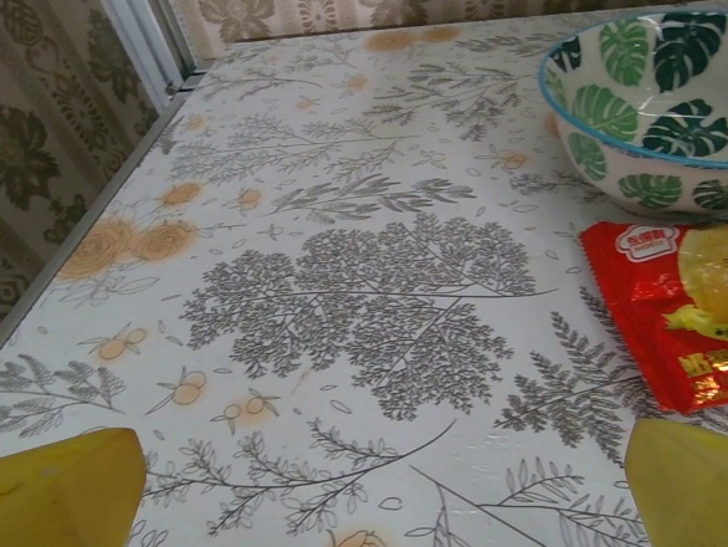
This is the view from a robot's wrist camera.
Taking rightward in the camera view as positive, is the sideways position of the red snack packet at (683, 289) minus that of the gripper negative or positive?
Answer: positive
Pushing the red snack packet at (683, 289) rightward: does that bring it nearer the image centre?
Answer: no
